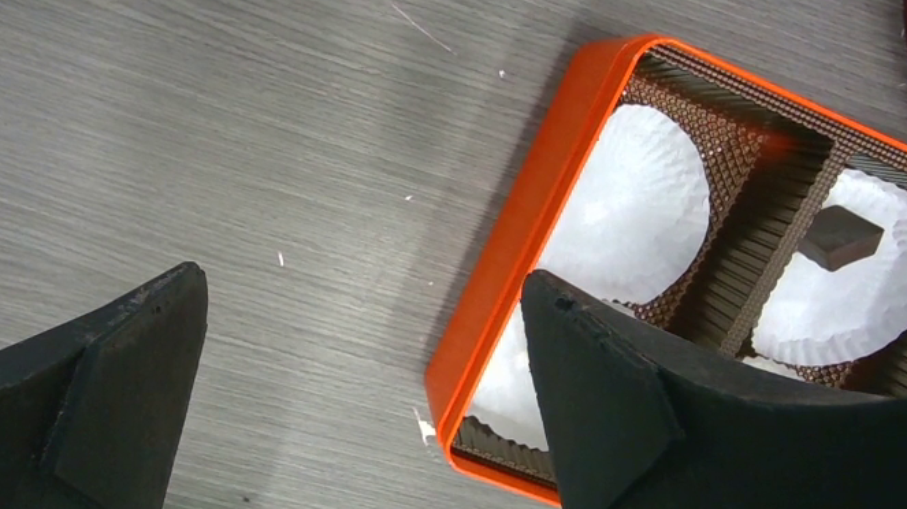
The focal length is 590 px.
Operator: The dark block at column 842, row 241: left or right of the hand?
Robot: right
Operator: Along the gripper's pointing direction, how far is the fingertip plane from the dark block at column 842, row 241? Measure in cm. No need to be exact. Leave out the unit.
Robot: 8
